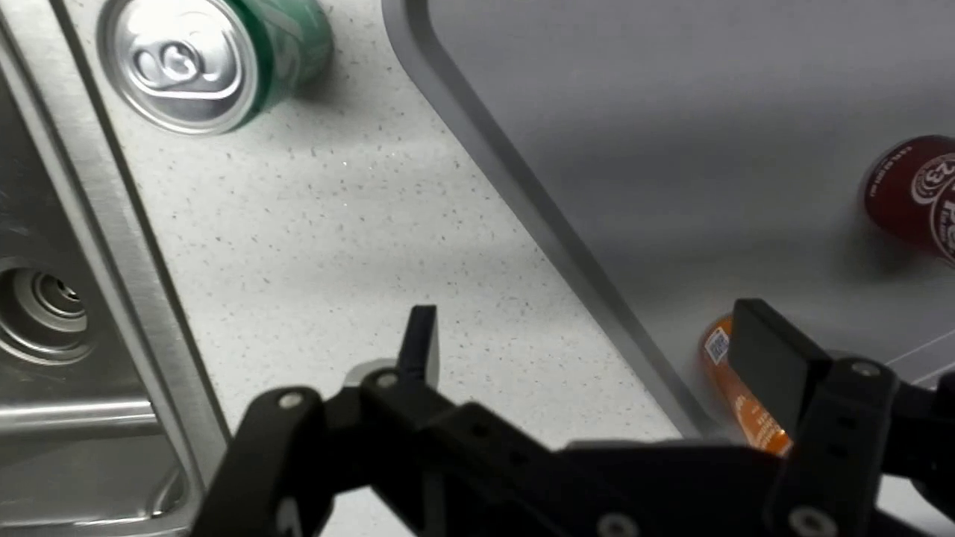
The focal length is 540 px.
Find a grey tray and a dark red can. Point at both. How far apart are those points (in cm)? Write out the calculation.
Grey tray: at (674, 125), depth ≈ 29.8 cm
Dark red can: at (910, 177), depth ≈ 28.0 cm
Offset in the image plane ≈ 11.9 cm
Depth offset = 29.8 − 28.0 = 1.8 cm
Total distance = √(offset in the image plane² + depth offset²) = √(11.9² + 1.8²) = 12.0 cm
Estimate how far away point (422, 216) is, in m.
0.32
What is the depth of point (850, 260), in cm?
33.5
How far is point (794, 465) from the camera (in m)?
0.08
